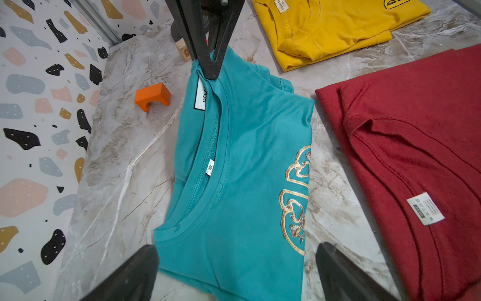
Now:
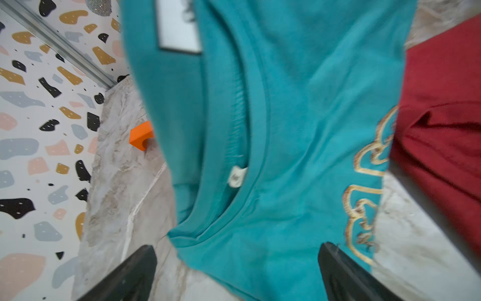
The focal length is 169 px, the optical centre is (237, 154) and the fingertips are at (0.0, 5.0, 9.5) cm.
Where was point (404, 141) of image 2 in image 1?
[351, 138]
